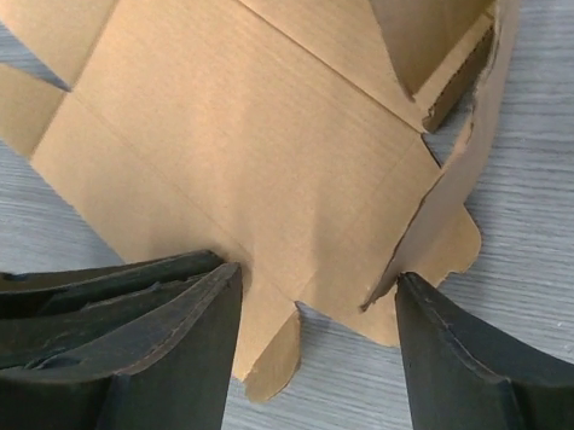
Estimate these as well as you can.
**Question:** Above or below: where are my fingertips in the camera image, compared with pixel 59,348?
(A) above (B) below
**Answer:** A

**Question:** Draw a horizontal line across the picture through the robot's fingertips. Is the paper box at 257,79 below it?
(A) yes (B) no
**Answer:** B

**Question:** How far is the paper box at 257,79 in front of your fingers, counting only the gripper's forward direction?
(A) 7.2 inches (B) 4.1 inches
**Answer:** B

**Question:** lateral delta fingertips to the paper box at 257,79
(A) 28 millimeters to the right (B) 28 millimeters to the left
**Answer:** B

